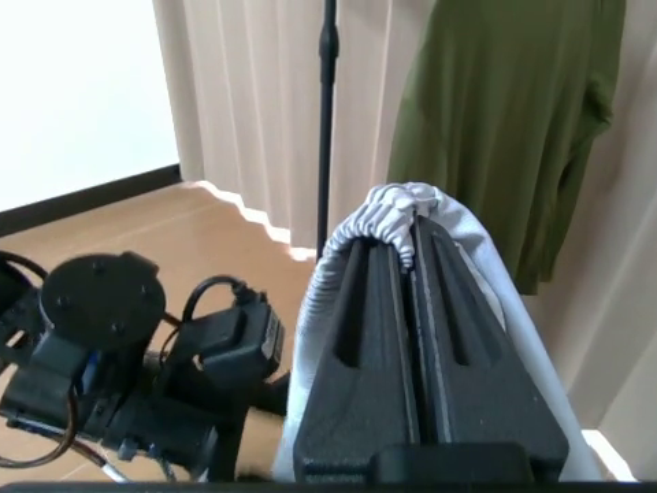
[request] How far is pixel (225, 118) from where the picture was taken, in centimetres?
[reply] Roughly 126.5 centimetres.
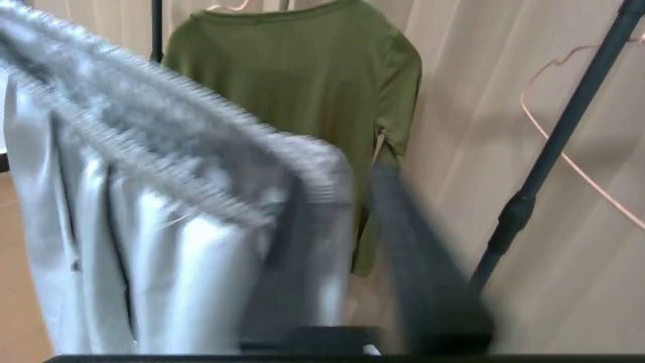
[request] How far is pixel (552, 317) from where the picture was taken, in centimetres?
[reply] Roughly 70.5 centimetres.
